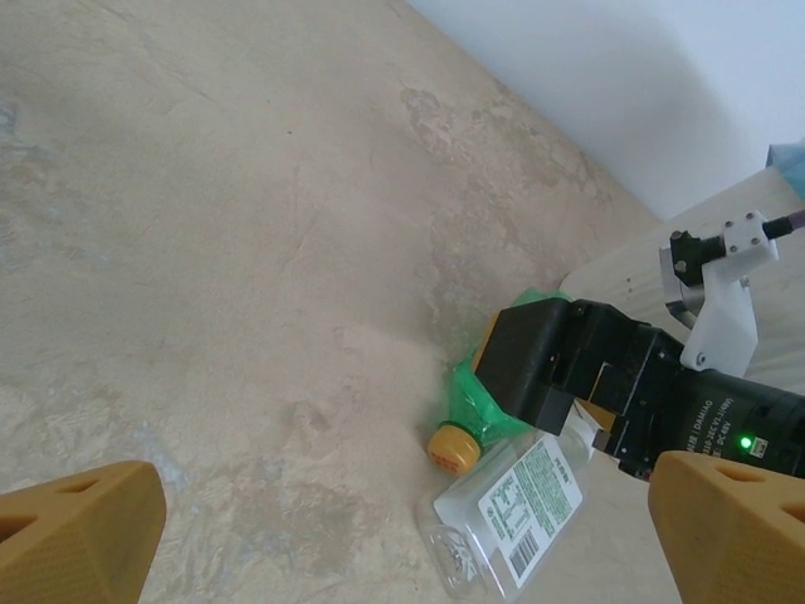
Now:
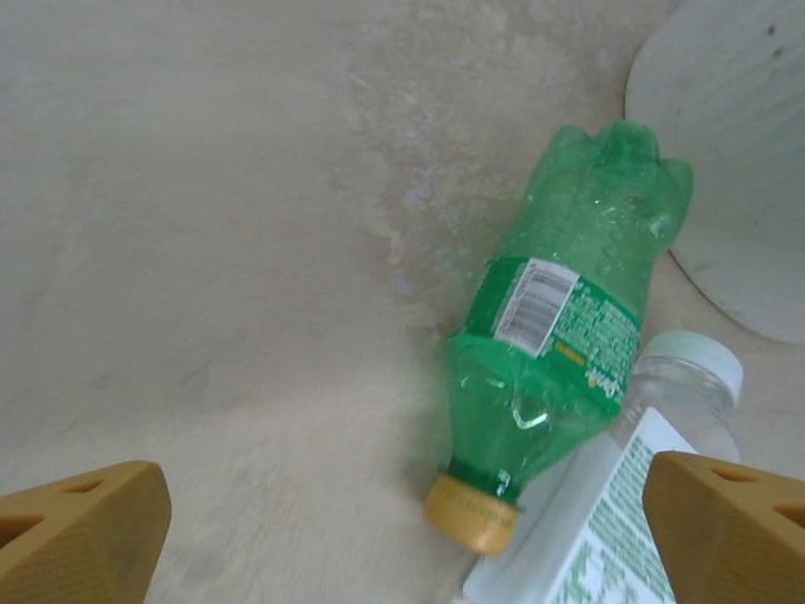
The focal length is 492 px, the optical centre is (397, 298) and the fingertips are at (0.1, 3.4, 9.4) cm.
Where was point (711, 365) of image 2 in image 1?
[582, 431]
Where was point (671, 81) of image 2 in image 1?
[582, 290]
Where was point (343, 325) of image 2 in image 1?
[405, 340]
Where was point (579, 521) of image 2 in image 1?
[507, 467]
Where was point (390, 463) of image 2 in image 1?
[411, 419]
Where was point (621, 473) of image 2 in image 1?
[532, 454]
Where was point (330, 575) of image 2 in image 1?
[373, 460]
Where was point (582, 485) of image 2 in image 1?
[512, 453]
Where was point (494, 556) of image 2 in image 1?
[461, 476]
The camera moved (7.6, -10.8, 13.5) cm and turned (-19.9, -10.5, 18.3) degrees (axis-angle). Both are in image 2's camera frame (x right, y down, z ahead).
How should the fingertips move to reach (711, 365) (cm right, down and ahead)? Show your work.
Match in image 1: (582, 431)
Lens distortion: small
Corrected for the turn = (582, 431) rotated by (19.9, 10.5, -18.3) degrees = (698, 178)
Disparity in y = 178 - 365 = -187 px
Pixels from centre = 178 - 298 = -120 px
Depth = (focal length · move down - pixels from centre · move ahead) / disparity = (492 · (-10.8) - (-120) · 13.5) / (-187) = (-5313.6 - (-1620)) / (-187) = -3693.6 / (-187) = 19.8 cm
Right of the camera = (x - centre x) · depth / focal length = (711 - 397) · 19.8 / 492 = 12.6 cm
Down from the camera = (y - centre y) · depth / focal length = (365 - 298) · 19.8 / 492 = 2.7 cm
Offset = (right, down, depth) - fingertips = (12.6, 2.7, 19.8) - (0.1, 3.4, 9.4) = (12.5, -0.7, 10.4) cm
If I closed now, would that point be between the fingertips? no
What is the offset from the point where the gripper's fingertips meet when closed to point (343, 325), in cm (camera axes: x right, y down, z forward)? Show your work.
Match in image 1: (405, 340)
Lens distortion: small
Corrected for the turn = (405, 340) rotated by (19.9, 10.5, -18.3) degrees = (483, 147)
Disparity in y = 147 - 325 = -178 px
Pixels from centre = 147 - 298 = -151 px
Depth = (focal length · move down - pixels from centre · move ahead) / disparity = (492 · (-10.8) - (-151) · 13.5) / (-178) = (-5313.6 - (-2038.5)) / (-178) = -3275.1 / (-178) = 18.4 cm
Right of the camera = (x - centre x) · depth / focal length = (343 - 397) · 18.4 / 492 = -2.0 cm
Down from the camera = (y - centre y) · depth / focal length = (325 - 298) · 18.4 / 492 = 1.0 cm
Offset = (right, down, depth) - fingertips = (-2.0, 1.0, 18.4) - (0.1, 3.4, 9.4) = (-2.1, -2.4, 9.0) cm
If I closed now, would that point be between the fingertips? no
